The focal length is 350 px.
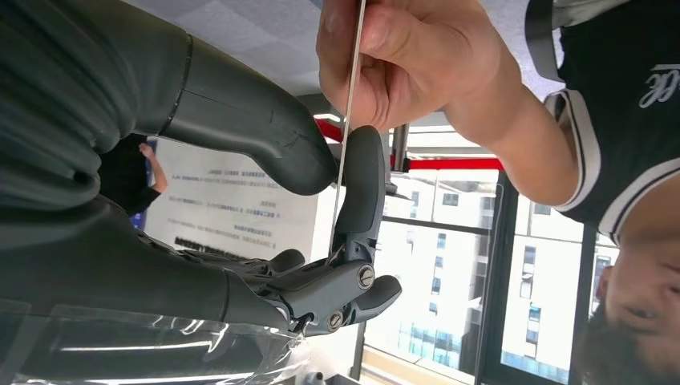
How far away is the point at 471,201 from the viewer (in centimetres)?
359.5

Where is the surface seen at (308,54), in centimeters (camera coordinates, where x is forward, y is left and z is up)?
(263.8, 23.6, 109.5)

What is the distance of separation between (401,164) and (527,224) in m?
2.328

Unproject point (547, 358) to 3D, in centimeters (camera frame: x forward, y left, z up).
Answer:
(300.5, -183.0, -142.4)

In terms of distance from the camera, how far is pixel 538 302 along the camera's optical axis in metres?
3.125

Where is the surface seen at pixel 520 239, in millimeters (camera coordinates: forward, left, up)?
(3296, -1736, -407)

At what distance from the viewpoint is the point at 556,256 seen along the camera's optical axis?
3134 millimetres

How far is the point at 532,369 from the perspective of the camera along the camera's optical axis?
303.6 cm

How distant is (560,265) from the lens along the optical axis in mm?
3108

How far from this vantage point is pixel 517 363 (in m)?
3.097

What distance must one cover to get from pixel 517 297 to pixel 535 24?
3057mm

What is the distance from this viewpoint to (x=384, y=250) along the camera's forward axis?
3920 millimetres

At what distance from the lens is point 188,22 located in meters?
2.374

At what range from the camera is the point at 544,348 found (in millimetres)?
3029
